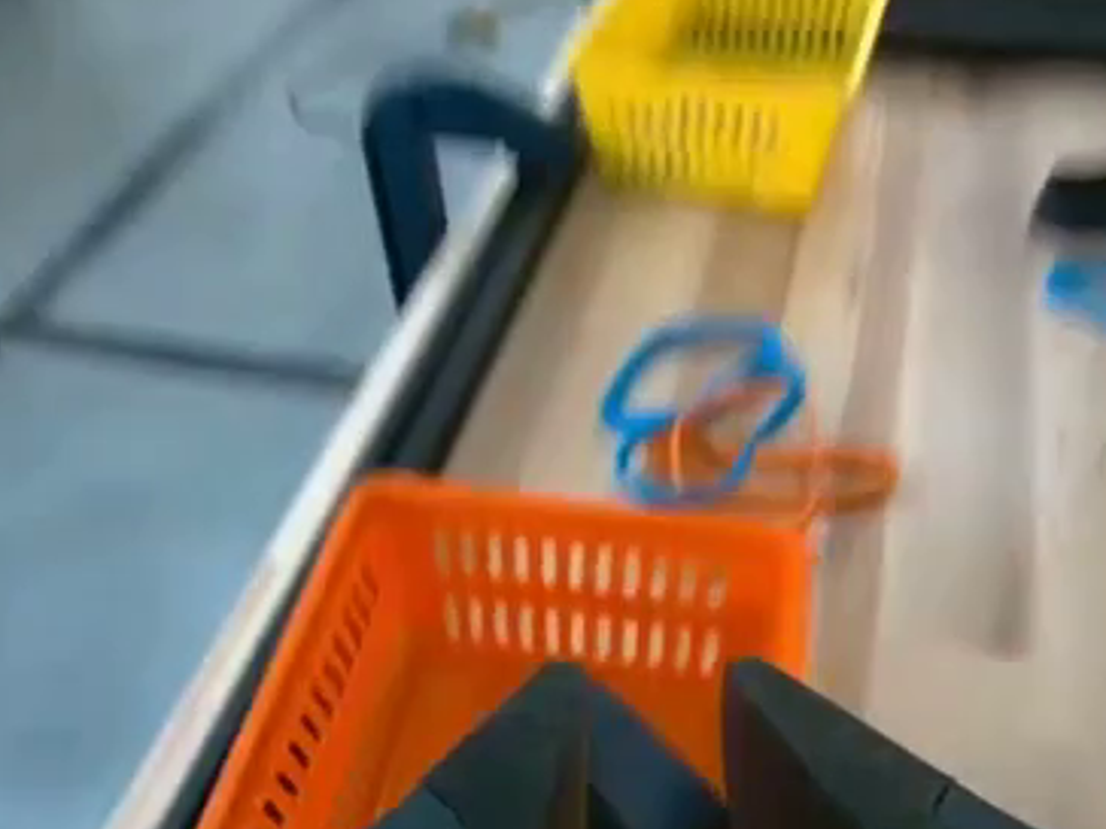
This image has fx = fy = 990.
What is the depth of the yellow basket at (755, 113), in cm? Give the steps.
Physical size ≈ 10.6 cm
Opposite edges: (578, 97), (849, 97)
Size in pixels = 849 - 578 = 271 px
Depth = focal length * physical size / size in pixels = 990 * 10.6 / 271 = 38.7 cm
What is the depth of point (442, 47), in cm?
241.0
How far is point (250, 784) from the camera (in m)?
0.202
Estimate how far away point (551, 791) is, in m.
0.073
